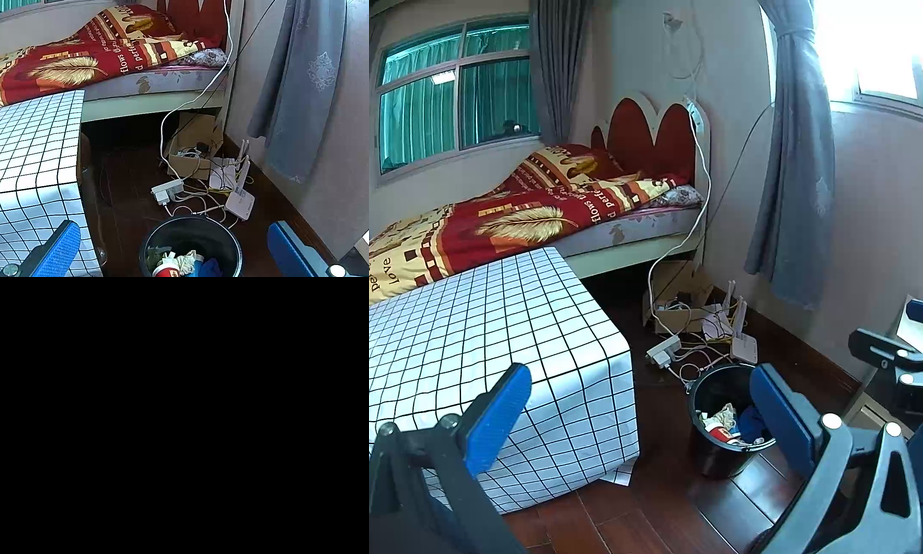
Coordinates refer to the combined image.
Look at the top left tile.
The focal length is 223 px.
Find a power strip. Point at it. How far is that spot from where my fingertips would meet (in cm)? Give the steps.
Where the fingertips would meet: pixel (175, 219), depth ≈ 12.9 cm
Power strip: pixel (168, 191), depth ≈ 91.3 cm
Ahead = object depth - fingertip depth = 91.3 - 12.9 = 78.4 cm
Right of the fingertips ≈ -2.5 cm
Down from the fingertips ≈ 9.9 cm
Straight-line distance = sqrt(ahead^2 + right^2 + down^2) = sqrt(78.4^2 + (-2.5)^2 + 9.9^2) = 79.1 cm
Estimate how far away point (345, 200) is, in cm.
57.1
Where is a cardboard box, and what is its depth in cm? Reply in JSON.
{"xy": [193, 162], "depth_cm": 100.5}
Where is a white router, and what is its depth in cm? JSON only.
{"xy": [240, 203], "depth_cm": 88.1}
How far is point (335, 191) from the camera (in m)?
0.611
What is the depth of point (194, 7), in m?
1.177
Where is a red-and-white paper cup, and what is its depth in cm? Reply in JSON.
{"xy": [168, 275], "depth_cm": 49.3}
